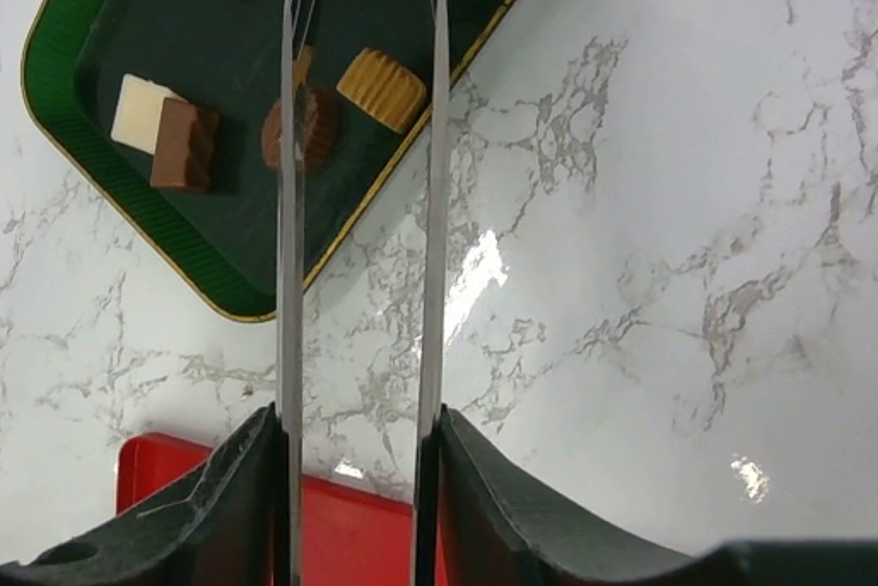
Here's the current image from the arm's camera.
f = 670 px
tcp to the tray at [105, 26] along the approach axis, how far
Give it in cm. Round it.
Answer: 22
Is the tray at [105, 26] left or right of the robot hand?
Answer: left
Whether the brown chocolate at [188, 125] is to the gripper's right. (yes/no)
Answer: No.
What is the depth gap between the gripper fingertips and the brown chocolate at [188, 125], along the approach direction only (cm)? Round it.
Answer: 15
